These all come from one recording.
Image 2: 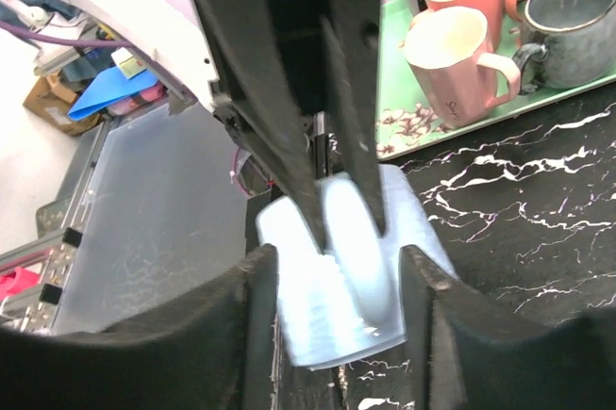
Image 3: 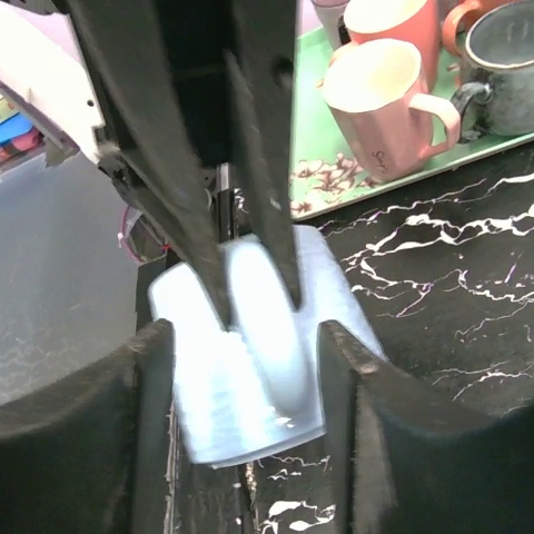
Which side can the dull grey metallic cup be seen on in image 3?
right

